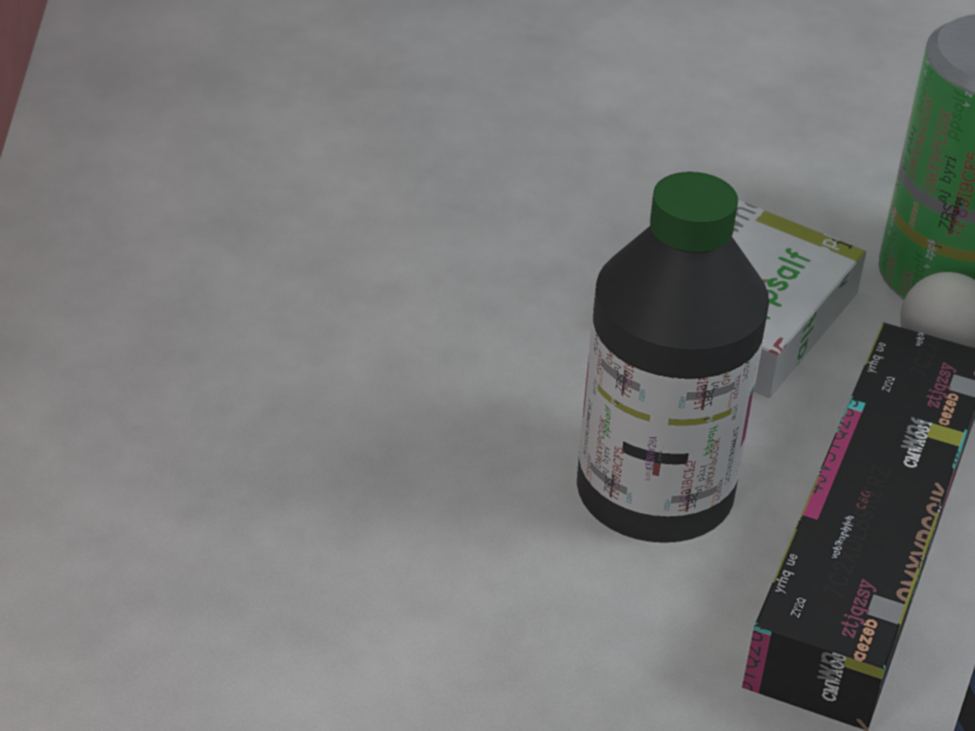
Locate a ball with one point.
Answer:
[942,307]

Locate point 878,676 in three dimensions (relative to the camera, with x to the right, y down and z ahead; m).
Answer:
(0.134, 0.107, 0.651)

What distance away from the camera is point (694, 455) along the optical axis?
2.318 ft

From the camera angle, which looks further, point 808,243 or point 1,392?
point 808,243

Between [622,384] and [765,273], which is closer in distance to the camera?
[622,384]

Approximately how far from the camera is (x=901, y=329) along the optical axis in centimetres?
78.4

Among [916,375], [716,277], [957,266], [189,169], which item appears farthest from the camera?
[189,169]

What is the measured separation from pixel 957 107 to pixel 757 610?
22.8 centimetres

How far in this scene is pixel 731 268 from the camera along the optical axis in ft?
2.210

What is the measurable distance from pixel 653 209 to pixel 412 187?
0.850ft

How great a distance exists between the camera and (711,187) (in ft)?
2.200

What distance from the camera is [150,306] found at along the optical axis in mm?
832

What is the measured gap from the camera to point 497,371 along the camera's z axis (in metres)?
0.808

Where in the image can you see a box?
(865, 530)

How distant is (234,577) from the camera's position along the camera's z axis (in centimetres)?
71.4

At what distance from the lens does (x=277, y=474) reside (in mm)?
756

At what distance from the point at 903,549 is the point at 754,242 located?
0.197 meters

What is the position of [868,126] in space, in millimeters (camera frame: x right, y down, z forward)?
(193, -121, 962)

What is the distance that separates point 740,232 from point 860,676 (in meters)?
0.255
